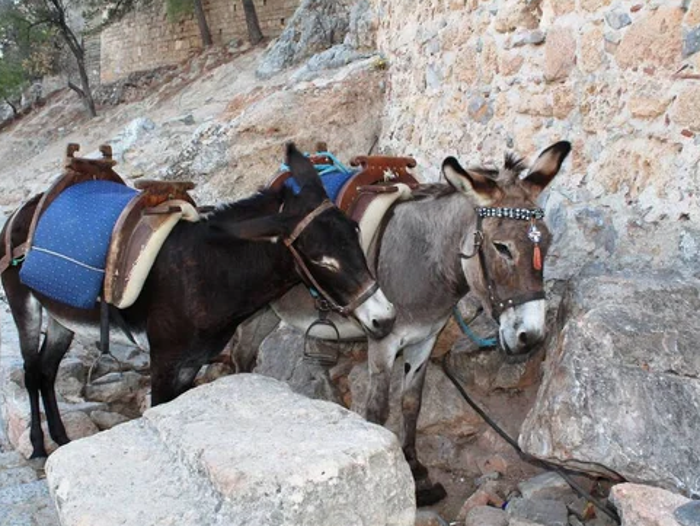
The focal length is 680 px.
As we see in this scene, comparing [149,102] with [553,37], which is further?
[149,102]

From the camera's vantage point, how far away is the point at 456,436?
3704mm

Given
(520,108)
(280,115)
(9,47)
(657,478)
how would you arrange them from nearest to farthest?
(657,478), (520,108), (280,115), (9,47)

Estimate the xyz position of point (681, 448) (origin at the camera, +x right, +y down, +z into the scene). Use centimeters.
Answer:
(120, 67, 252)

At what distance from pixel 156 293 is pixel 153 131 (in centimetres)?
860

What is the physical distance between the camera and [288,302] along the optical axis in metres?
3.59

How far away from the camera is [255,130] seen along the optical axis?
23.1 ft

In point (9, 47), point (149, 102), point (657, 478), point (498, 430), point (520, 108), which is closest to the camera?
point (657, 478)

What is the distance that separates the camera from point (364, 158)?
364 centimetres

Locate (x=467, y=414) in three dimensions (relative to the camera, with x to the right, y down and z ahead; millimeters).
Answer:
(633, 814, 3701)

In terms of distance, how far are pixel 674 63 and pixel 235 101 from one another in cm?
717

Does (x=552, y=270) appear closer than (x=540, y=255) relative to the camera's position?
No

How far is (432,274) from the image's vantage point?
3.11m

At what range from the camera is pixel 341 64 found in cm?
813

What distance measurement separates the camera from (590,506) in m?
2.90

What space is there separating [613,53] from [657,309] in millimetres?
1399

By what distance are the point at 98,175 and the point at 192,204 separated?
0.86 metres

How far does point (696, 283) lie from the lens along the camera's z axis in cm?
298

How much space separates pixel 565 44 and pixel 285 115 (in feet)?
11.9

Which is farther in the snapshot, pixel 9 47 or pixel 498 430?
pixel 9 47

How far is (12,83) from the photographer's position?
23190 mm

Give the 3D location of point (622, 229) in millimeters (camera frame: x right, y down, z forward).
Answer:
(1360, -168, 3458)

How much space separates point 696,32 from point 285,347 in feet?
9.33
